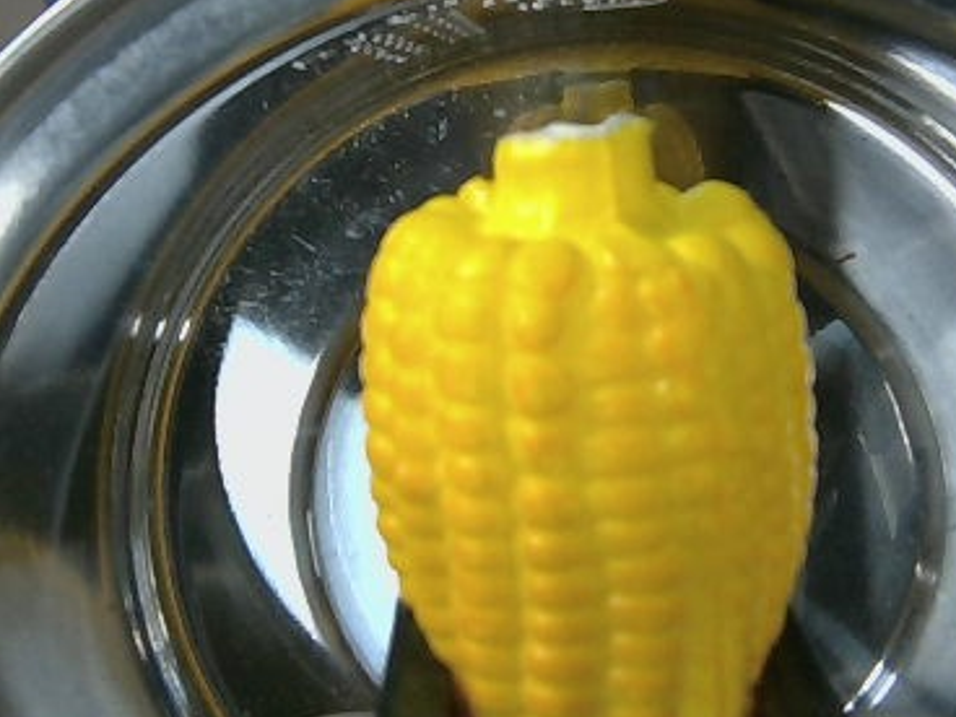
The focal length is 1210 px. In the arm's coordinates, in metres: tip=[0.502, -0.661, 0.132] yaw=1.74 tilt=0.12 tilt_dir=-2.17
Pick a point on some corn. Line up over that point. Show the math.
Corn: at (588, 432)
Where the gripper would land: (591, 661)
Offset right in the image ≈ 0.001 m
Offset up in the image ≈ 0.038 m
Image right, in the arm's axes = (cos(yaw), sin(yaw)) = (cos(1.74), sin(1.74)) = (-0.168, 0.986)
Image up, in the arm's axes = (-sin(yaw), cos(yaw)) = (-0.986, -0.168)
Move = offset right × image right + offset up × image up = 0.001 × (-0.168, 0.986) + 0.038 × (-0.986, -0.168) = (-0.038, -0.005) m
Goal = tip + move = (0.502, -0.661) + (-0.038, -0.005) = (0.464, -0.666) m
Length of the move = √((-0.038)² + (-0.005)²) = 0.038 m
Lined up before the move (within 0.02 m)? 0.038 ≥ 0.02, so no
